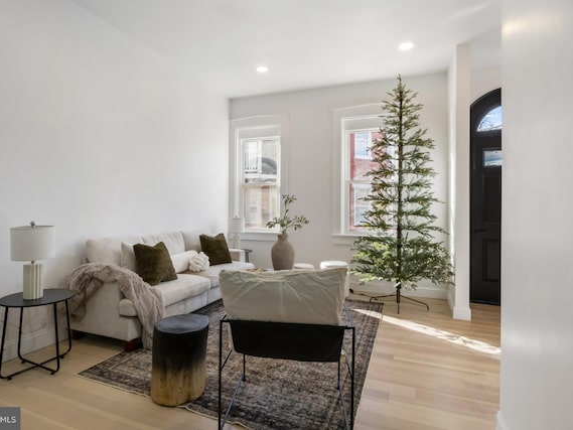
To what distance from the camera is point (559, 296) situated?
117 cm

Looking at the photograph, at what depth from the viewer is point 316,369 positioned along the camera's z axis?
2.52 m

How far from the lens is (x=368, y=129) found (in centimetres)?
502

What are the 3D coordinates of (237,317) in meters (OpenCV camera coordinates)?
(-0.27, 0.56, 1.78)

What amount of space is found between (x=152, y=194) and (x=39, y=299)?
191cm

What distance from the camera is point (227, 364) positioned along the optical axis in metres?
2.55

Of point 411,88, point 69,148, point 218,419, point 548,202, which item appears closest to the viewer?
point 548,202

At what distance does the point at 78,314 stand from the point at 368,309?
10.2ft

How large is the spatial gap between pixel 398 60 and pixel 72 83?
12.3ft

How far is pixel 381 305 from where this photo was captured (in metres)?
4.27

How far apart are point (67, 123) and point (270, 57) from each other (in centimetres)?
245

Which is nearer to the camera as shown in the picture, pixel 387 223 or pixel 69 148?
pixel 69 148

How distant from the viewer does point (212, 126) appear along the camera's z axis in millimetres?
5317

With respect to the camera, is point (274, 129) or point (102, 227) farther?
point (274, 129)

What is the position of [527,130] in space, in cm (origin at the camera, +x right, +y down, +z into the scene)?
(104, -37, 147)

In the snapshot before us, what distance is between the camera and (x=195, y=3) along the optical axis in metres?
3.00

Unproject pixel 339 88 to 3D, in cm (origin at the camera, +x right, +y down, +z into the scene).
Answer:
(82, -196, 513)

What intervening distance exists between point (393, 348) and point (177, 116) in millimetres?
3856

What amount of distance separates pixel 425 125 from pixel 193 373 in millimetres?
4293

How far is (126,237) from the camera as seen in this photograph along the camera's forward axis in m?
3.61

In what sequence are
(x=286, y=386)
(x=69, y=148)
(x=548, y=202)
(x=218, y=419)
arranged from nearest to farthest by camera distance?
(x=548, y=202) → (x=218, y=419) → (x=286, y=386) → (x=69, y=148)

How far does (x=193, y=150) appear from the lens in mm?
4848
